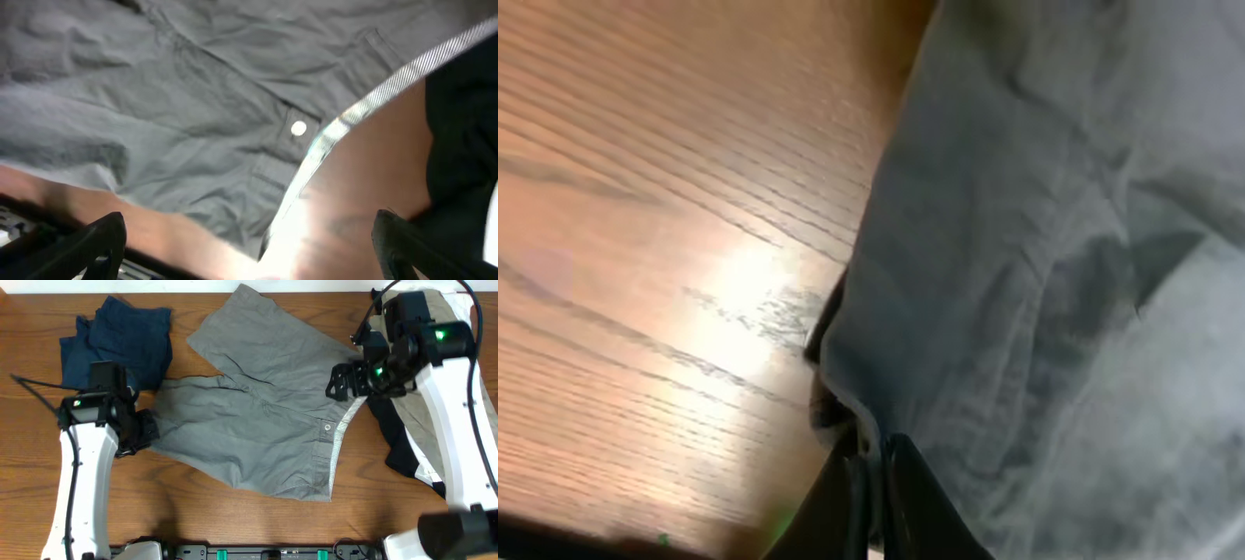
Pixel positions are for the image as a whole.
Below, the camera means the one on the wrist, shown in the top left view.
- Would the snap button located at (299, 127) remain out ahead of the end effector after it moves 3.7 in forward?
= Yep.
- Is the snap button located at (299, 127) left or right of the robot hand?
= right
